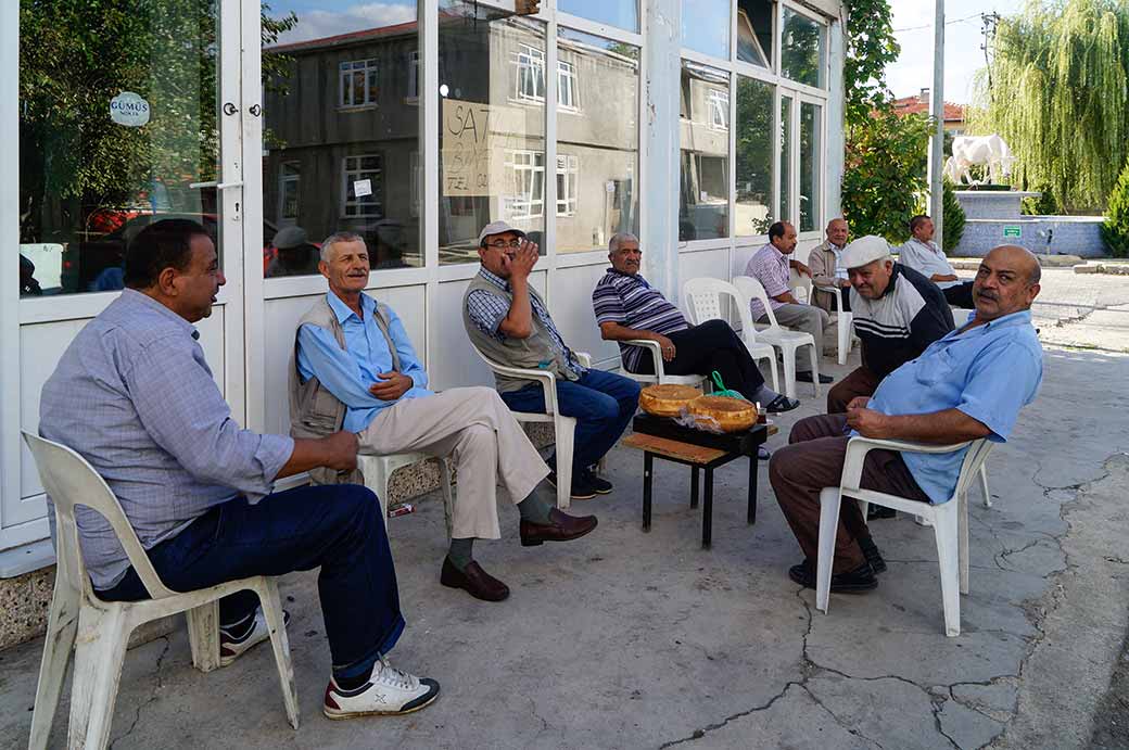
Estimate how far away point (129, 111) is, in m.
3.467
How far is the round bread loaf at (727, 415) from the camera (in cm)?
406.6
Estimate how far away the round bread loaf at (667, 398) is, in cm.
424.6
